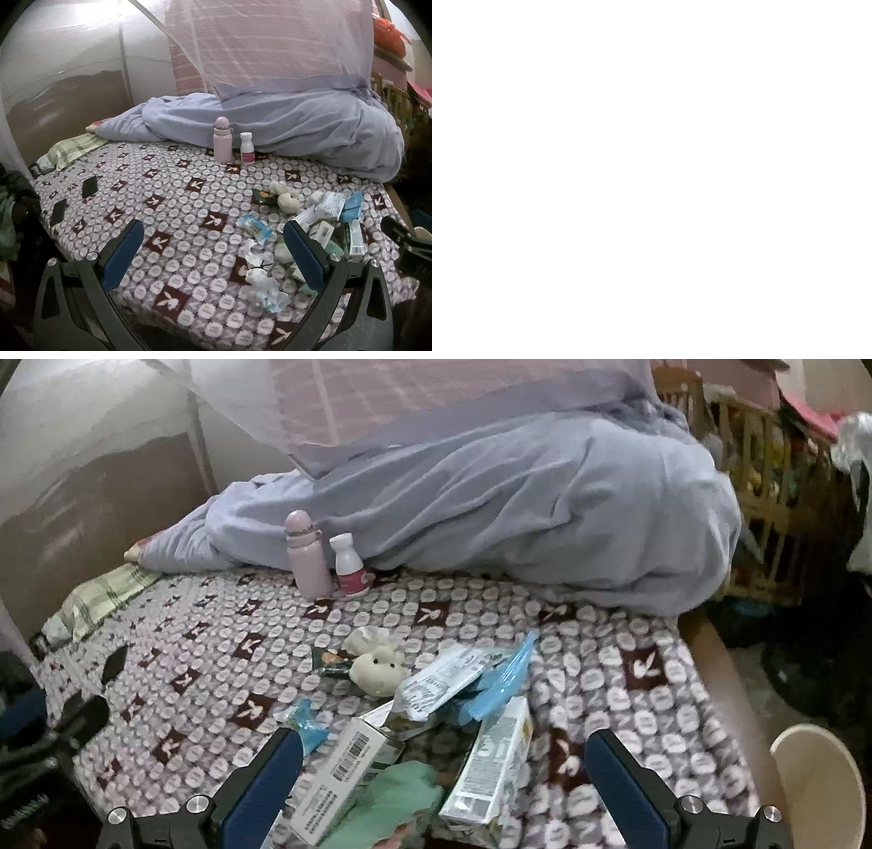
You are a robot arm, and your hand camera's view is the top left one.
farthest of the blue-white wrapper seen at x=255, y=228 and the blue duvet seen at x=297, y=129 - the blue duvet
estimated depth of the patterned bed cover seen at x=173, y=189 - 50.2 centimeters
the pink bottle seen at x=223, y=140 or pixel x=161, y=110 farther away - pixel x=161, y=110
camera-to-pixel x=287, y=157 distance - 56.3 centimeters
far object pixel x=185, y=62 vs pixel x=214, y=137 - pixel x=185, y=62
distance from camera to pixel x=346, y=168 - 41.3 centimeters
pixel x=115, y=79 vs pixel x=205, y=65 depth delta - 96.9 centimeters
